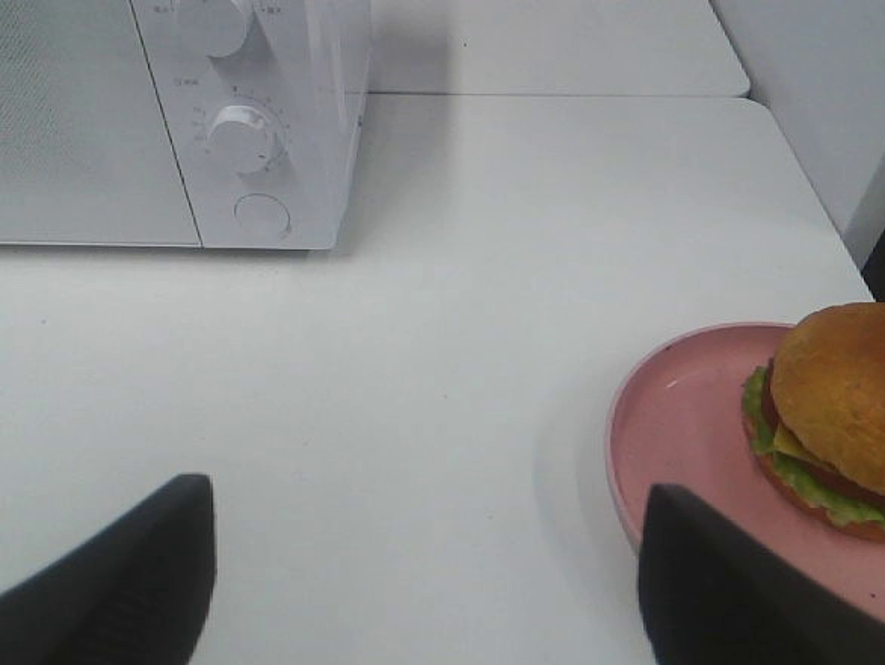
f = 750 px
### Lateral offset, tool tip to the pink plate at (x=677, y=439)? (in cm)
Maybe 13.6 cm to the right.

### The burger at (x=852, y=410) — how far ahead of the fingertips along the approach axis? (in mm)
I'd say 183 mm.

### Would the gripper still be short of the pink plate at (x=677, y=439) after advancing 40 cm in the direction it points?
no

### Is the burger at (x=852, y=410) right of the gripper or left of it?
Right, as far as I can tell.

